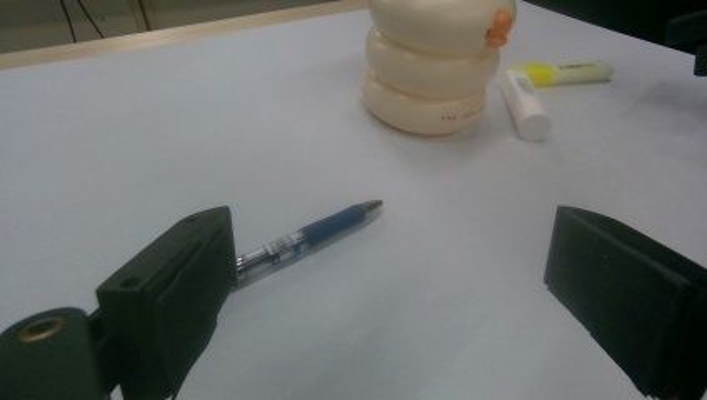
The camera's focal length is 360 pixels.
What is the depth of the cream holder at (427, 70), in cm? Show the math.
True span ≈ 9.5 cm
Edges: (367, 68), (497, 68)
Apparent span = 497 - 367 = 130 px
Depth = focal length * true span / apparent span = 360 * 9.5 / 130 = 26.3 cm
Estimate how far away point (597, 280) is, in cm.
7.7
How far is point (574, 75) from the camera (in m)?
0.370
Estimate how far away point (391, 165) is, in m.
0.259
